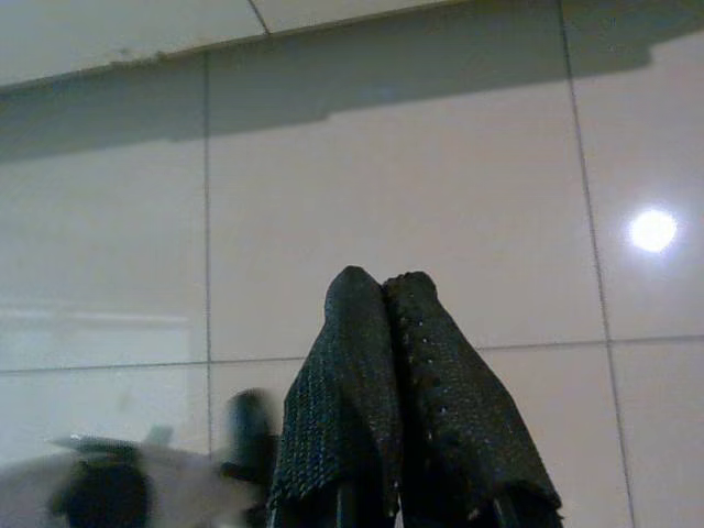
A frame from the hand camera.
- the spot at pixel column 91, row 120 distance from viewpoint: 33 inches
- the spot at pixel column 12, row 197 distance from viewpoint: 34 inches
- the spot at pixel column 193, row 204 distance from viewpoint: 29 inches
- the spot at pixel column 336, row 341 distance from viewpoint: 3 inches
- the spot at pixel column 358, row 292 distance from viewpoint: 3 inches
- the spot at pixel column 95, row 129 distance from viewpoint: 33 inches
